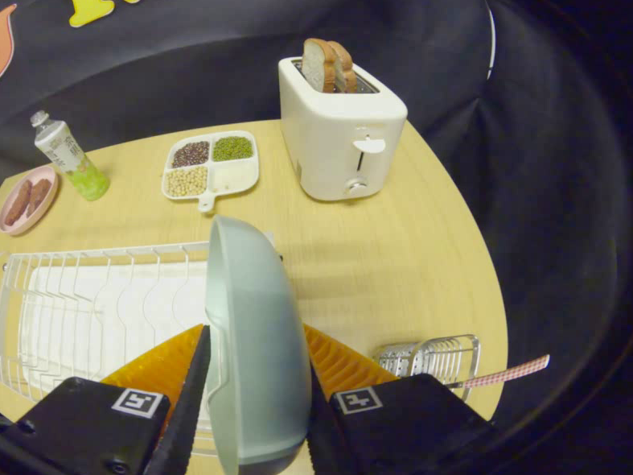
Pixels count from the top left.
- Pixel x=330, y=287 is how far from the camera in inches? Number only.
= 12.2
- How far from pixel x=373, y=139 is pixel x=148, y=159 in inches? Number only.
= 16.9
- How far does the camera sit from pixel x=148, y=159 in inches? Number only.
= 16.5
